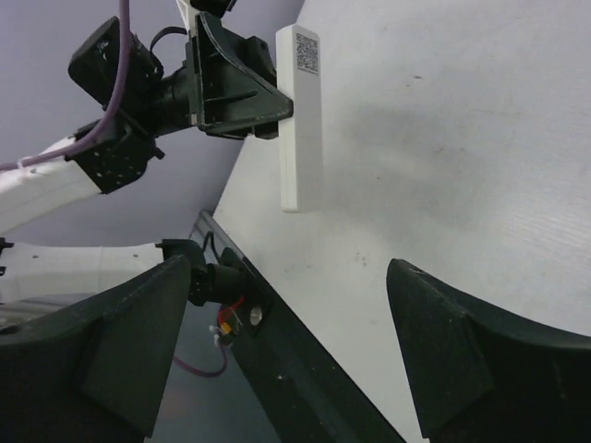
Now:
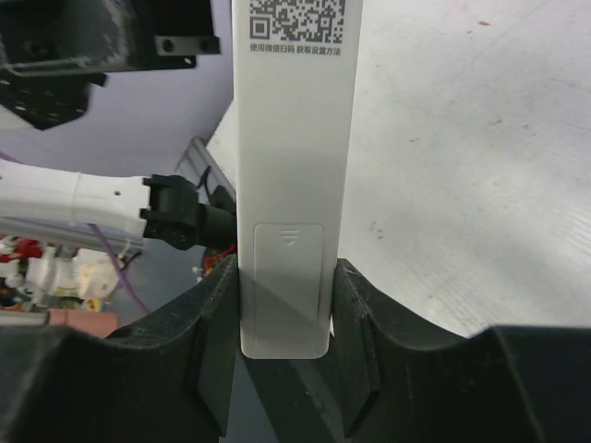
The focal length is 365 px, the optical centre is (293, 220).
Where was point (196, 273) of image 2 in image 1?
[212, 331]
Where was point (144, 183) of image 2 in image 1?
[157, 246]
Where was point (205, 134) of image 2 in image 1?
[210, 206]
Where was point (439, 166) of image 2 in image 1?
[402, 194]
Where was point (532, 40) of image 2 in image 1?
[453, 82]
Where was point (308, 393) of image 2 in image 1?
[323, 424]
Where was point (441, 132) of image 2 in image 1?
[399, 166]
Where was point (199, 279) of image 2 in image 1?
[216, 336]
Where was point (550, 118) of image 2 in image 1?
[478, 139]
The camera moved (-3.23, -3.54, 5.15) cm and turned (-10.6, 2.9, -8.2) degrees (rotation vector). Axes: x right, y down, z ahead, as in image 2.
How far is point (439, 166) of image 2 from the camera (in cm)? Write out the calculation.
Same point in image 1: (402, 194)
Lens distortion: small
With the camera's turn undone = (402, 194) rotated by (10.6, -2.9, 8.2) degrees = (392, 140)
Parallax in x = 392 - 439 = -47 px
Pixels from centre = 392 - 293 = 99 px
Depth = (focal length × move right - pixels from centre × move ahead) / parallax = (365 × (-3.23) - 99 × 5.15) / (-47) = (-1178.95 - 509.85) / (-47) = -1688.8 / (-47) = 35.9 cm
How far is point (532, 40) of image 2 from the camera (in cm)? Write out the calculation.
Same point in image 1: (453, 82)
Lens distortion: small
With the camera's turn undone = (453, 82) rotated by (10.6, -2.9, 8.2) degrees = (468, 28)
Parallax in x = 468 - 532 = -64 px
Pixels from centre = 468 - 293 = 175 px
Depth = (focal length × move right - pixels from centre × move ahead) / parallax = (365 × (-3.23) - 175 × 5.15) / (-64) = (-1178.95 - 901.25) / (-64) = -2080.2 / (-64) = 32.5 cm
